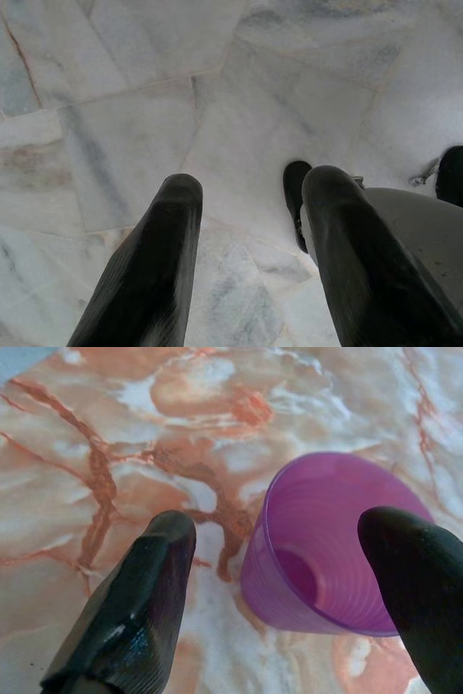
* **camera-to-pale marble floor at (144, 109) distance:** 66 cm
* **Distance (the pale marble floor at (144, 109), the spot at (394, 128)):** 53 cm
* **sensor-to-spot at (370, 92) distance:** 59 cm
